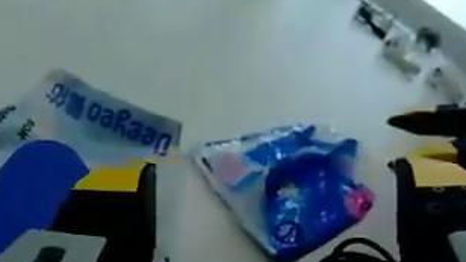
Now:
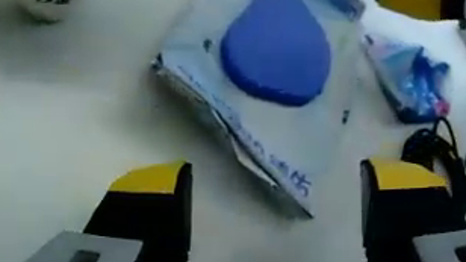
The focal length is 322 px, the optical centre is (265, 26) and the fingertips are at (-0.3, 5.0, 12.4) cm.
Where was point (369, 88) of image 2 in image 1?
[220, 237]
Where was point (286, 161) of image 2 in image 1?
out of view
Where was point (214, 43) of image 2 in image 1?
out of view
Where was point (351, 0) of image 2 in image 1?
[157, 124]
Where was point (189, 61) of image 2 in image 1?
out of view
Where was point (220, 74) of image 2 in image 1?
out of view
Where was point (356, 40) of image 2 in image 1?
[182, 174]
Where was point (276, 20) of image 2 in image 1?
[24, 191]
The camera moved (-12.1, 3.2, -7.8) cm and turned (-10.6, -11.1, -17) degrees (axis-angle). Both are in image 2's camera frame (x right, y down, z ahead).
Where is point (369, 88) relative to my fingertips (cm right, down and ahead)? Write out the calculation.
In image 1: (220, 237)
Lens distortion: too large to triangulate
Depth ≈ 26.9 cm
Right of the camera ≈ 9.2 cm
Down from the camera ≈ 5.5 cm
From the fingertips = (right, down, depth) - fingertips = (9.2, 5.5, 26.9) - (-0.3, 5.0, 12.4) = (9.5, 0.5, 14.5) cm
Between the fingers? no
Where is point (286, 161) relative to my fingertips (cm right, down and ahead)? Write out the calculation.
In image 1: out of view, so can't triangulate
Depth ≈ 15.4 cm
Right of the camera ≈ 1.1 cm
Down from the camera ≈ 6.9 cm
From the fingertips = (right, down, depth) - fingertips = (1.1, 6.9, 15.4) - (-0.3, 5.0, 12.4) = (1.4, 1.9, 3.0) cm
Between the fingers? no
